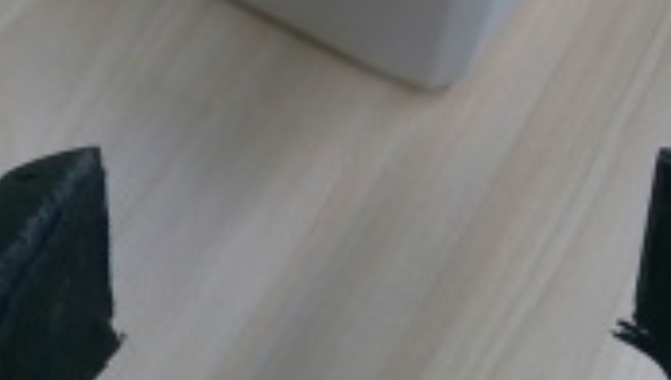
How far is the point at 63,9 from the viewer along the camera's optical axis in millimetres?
267

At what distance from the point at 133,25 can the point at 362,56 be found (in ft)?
0.24

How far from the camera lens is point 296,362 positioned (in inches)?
9.10

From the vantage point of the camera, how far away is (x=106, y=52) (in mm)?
262

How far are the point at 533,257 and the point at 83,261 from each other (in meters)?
0.17

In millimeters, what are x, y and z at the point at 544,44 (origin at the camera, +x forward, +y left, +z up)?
(264, -65, 46)

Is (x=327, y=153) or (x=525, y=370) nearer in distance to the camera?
(x=525, y=370)

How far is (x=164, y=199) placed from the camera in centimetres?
24.6

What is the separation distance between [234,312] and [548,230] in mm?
92

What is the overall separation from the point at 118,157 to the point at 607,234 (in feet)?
0.47

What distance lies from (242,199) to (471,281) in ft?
0.23

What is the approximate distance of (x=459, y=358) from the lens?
0.760 feet

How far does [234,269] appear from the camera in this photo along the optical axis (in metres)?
0.24

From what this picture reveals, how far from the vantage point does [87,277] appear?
9.2 cm

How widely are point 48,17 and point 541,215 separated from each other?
165 mm

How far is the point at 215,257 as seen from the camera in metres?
0.24

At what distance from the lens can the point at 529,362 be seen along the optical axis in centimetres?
23.1

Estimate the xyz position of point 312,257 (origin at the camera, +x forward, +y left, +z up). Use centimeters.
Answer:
(24.1, 0.7, -1.9)

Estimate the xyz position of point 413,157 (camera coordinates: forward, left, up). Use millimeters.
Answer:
(251, -23, 10)
